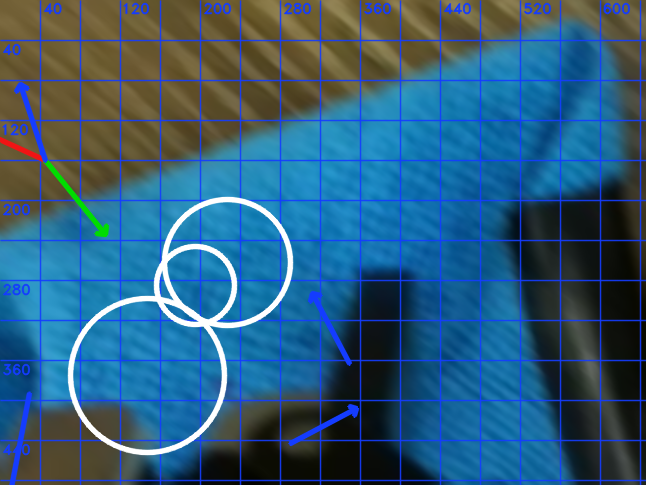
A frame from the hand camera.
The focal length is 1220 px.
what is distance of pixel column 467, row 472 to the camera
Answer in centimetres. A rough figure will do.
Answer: I'd say 19 cm.
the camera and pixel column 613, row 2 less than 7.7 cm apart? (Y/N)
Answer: N.
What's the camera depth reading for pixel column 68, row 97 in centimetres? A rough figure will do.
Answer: Around 20 cm.
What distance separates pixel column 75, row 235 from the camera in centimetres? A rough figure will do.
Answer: The camera is 18 cm from pixel column 75, row 235.
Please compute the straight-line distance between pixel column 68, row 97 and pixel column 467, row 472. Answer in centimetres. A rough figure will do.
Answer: Approximately 8 cm.
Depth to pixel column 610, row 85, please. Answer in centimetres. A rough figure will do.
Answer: It's about 17 cm away.
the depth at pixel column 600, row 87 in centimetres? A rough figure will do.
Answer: 17 cm.
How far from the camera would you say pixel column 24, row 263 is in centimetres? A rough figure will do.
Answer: The camera is 19 cm from pixel column 24, row 263.
